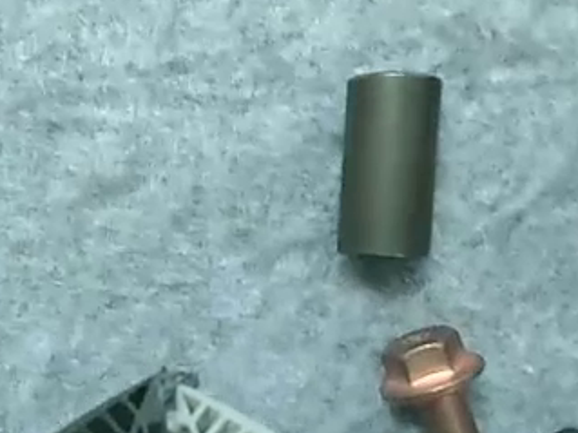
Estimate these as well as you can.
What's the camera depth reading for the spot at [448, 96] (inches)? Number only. 7
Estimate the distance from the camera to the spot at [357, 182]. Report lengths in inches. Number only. 6
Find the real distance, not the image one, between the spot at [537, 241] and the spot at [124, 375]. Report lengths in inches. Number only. 3
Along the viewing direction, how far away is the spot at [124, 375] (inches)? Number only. 7
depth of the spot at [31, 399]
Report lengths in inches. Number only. 7
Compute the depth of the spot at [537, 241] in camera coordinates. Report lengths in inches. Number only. 7
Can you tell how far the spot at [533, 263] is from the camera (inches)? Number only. 7
